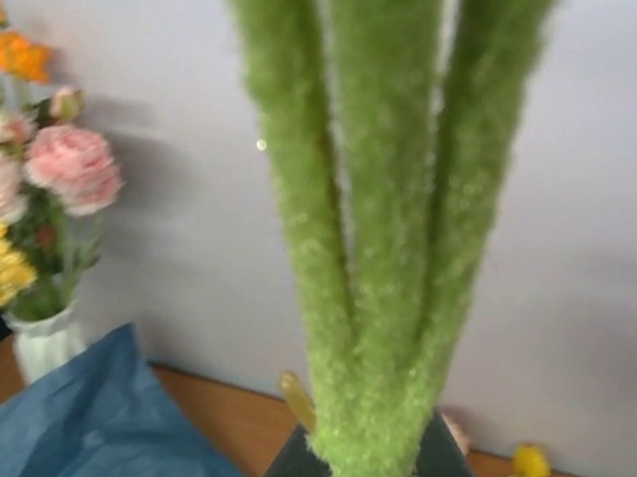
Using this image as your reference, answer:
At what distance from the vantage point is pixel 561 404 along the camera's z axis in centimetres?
65.1

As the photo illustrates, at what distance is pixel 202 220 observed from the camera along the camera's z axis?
70.3 centimetres

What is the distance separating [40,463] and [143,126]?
385mm

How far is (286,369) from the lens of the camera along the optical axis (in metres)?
0.794

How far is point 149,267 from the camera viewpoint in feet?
2.568

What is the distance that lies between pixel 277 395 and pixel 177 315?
0.616 feet

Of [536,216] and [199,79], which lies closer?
[536,216]

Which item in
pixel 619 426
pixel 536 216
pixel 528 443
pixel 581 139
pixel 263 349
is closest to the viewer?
pixel 581 139

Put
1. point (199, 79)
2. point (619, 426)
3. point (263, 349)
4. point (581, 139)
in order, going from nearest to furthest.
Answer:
point (581, 139) → point (199, 79) → point (619, 426) → point (263, 349)

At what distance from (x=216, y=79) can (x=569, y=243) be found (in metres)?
0.404

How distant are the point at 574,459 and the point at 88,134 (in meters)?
0.686

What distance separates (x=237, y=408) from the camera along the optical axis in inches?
31.81

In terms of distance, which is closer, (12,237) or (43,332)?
(12,237)

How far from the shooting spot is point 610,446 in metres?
0.659

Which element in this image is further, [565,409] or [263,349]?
[263,349]

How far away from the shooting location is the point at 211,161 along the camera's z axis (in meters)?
0.650

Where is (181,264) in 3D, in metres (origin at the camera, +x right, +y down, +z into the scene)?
(-0.181, 0.034, 0.757)

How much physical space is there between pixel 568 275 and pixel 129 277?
0.583 m

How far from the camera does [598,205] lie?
1.671 ft

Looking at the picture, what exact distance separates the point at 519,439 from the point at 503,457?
0.040 meters

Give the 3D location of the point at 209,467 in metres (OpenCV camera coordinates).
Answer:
(-0.129, 0.275, 0.686)

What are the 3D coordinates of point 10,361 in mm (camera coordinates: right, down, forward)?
(-470, 189, 890)

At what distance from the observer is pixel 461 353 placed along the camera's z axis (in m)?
0.664
